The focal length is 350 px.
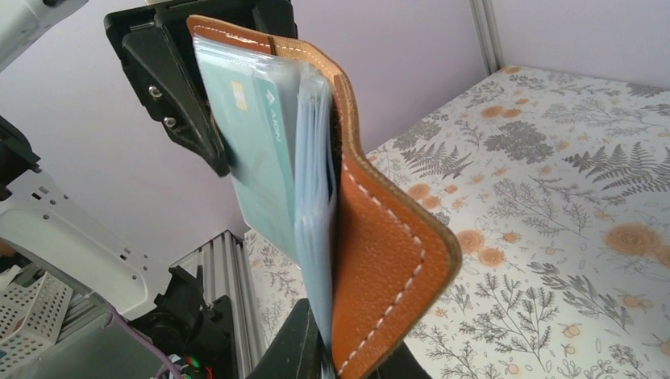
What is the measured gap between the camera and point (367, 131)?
0.782 metres

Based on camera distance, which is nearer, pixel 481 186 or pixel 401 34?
pixel 481 186

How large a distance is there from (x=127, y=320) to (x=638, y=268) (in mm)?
574

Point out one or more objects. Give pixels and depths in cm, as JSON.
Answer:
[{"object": "teal card", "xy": [261, 151], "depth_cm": 13.3}]

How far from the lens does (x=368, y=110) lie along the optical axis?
0.762m

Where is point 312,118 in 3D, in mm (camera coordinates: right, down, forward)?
(-5, -15, 74)

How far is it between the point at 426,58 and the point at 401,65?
63 millimetres

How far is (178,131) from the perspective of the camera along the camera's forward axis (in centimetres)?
18.6

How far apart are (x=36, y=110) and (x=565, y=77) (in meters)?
0.940

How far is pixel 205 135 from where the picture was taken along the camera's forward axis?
0.154 metres

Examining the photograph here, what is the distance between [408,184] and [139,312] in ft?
1.474

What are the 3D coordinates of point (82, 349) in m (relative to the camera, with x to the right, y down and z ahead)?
(-0.512, 0.325, 0.692)

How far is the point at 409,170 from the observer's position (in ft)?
2.134

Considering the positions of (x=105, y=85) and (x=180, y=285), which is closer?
(x=180, y=285)

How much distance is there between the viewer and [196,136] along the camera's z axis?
6.22 inches

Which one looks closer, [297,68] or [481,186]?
[297,68]

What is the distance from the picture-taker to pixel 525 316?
1.187 feet

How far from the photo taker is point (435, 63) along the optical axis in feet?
2.514
